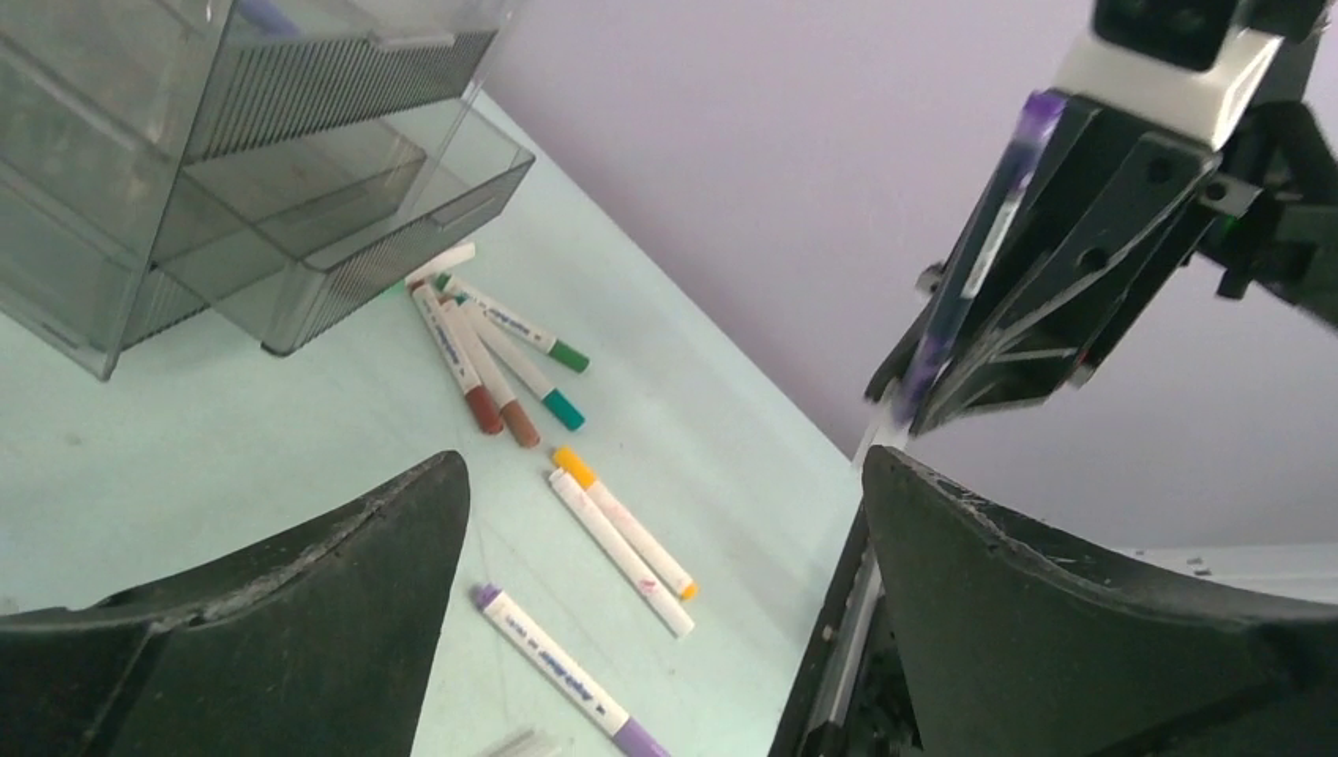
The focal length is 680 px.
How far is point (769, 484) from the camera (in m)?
0.578
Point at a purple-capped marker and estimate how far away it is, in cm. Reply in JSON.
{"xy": [518, 626], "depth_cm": 31.9}
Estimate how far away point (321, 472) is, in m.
0.318
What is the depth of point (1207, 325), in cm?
61.4
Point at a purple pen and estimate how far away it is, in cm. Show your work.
Location: (996, 212)
Opposite edges: (894, 424), (1051, 92)
Span in pixels = sqrt((1051 - 894)^2 + (424 - 92)^2) = 367 px
True span ≈ 10.9 cm
Depth = focal length * true span / span in pixels = 680 * 10.9 / 367 = 20.2 cm
